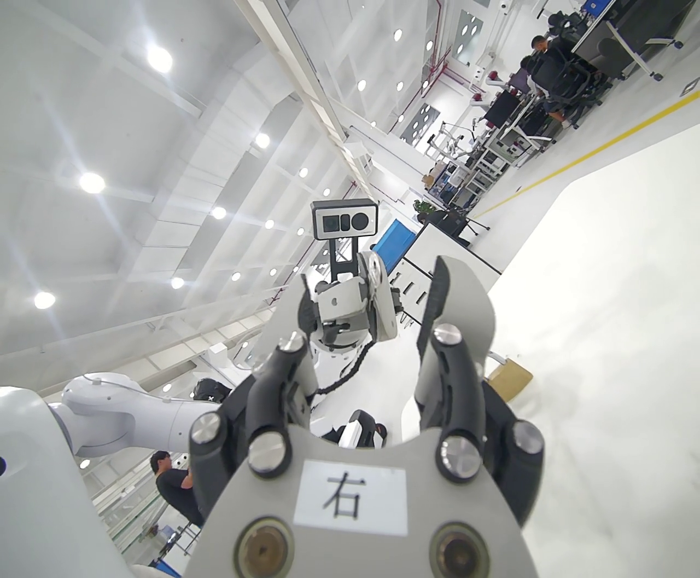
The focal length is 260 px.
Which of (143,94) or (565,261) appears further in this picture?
(143,94)

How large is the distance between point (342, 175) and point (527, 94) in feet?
13.871

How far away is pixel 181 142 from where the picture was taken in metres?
3.387

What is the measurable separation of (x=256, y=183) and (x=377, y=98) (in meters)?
3.522

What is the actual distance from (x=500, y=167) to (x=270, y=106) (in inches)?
189.57

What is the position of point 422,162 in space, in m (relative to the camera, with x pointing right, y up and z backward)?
(1.485, 2.486, -5.709)

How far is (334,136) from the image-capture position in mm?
5227

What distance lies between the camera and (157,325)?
4.530m

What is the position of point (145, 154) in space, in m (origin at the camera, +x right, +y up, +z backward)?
(-2.665, 1.526, -3.100)

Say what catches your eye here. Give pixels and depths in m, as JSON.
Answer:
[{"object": "brass padlock", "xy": [511, 378], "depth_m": 0.289}]

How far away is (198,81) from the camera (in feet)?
10.122

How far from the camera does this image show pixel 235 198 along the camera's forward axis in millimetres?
4530

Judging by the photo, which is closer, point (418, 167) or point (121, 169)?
point (121, 169)

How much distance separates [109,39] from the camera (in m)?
2.198

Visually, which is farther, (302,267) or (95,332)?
(302,267)

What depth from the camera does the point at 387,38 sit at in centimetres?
495.7

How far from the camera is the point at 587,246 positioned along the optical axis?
334 millimetres

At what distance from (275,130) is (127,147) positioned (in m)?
2.286
